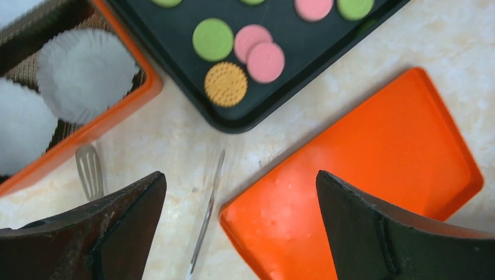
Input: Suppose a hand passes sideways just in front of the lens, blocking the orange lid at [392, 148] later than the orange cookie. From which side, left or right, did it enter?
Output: left
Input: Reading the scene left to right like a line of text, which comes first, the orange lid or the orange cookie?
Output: the orange cookie
